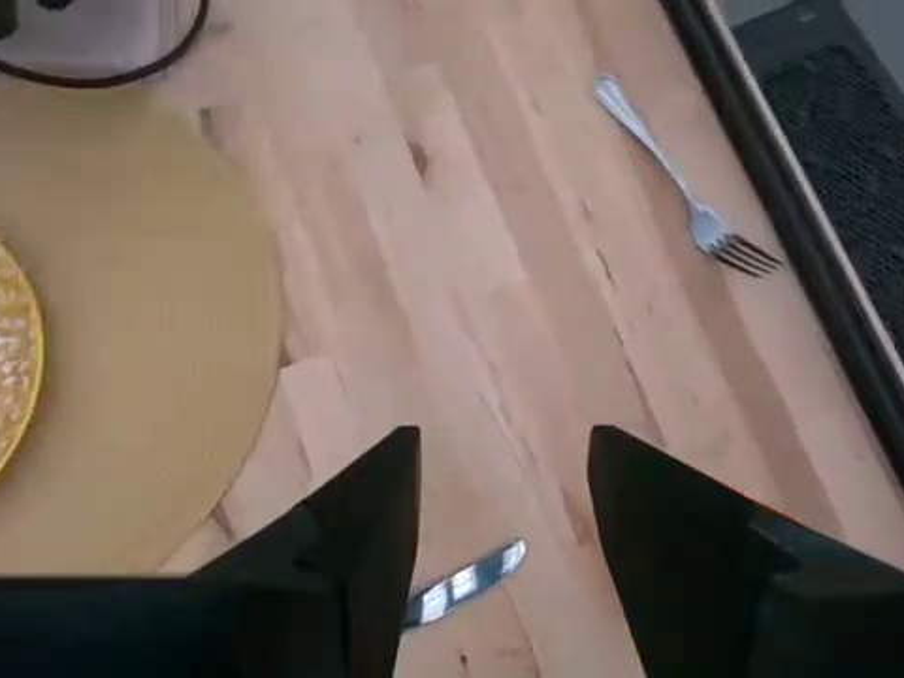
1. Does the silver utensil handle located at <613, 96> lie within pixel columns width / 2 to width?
yes
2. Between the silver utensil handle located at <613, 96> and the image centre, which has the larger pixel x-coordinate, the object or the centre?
the object
